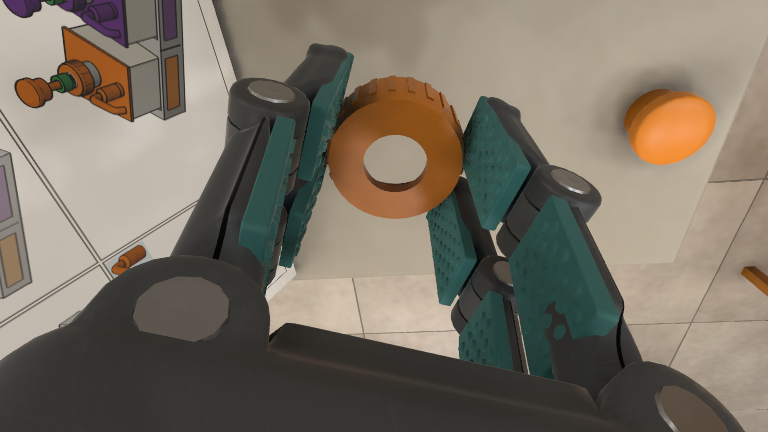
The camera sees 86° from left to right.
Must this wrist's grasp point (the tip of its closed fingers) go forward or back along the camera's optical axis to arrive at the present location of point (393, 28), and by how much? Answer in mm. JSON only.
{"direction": "forward", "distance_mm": 68}

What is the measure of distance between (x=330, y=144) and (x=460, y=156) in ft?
0.132

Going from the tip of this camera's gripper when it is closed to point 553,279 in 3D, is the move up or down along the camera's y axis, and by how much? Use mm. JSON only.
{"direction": "down", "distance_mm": 26}

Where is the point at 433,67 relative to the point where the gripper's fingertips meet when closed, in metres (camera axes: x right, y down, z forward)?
(0.022, -0.060, 0.078)

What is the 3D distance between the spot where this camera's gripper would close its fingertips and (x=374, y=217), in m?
0.136

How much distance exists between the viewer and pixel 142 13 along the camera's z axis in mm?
164

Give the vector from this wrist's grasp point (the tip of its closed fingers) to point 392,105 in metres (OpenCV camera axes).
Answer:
(-0.001, -0.017, -0.010)

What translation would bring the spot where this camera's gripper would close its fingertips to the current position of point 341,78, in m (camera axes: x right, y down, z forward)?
(-0.014, -0.021, -0.023)

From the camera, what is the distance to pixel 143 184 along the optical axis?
0.182 metres

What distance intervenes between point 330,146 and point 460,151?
40 mm

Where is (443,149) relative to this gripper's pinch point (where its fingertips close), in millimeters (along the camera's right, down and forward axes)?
(15, -6, -2)

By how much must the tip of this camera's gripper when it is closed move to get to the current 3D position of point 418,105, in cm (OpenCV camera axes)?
(0.7, -1.7, -1.0)

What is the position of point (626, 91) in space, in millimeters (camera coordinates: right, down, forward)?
(124, -64, 210)

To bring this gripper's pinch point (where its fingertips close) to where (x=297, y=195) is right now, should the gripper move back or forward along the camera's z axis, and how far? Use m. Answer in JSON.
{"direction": "back", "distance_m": 0.017}

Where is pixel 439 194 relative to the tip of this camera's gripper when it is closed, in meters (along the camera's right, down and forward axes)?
(0.015, 0.008, 0.007)

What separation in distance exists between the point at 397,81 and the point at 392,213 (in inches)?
1.69

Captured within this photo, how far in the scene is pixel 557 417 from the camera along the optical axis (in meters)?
0.041

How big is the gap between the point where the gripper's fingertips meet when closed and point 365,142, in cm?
1.2

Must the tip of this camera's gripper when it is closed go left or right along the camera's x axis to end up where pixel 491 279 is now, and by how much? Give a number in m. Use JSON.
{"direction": "right", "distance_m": 0.025}

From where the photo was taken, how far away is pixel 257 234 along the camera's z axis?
0.172ft
